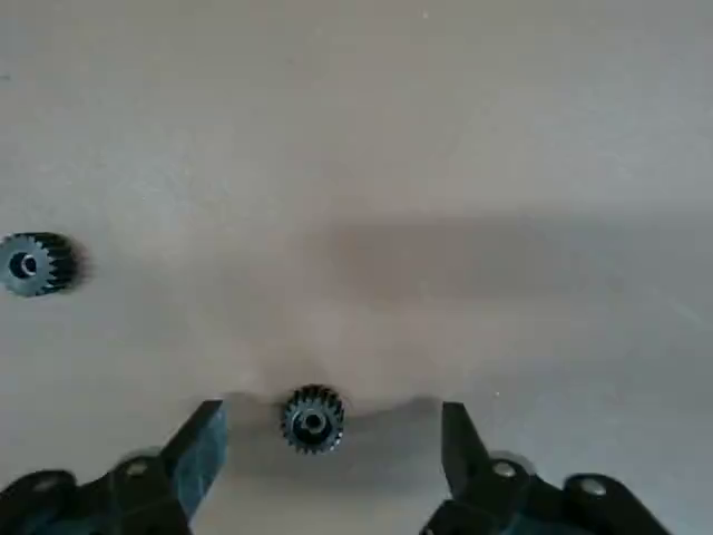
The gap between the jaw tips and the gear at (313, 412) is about 1.1cm.
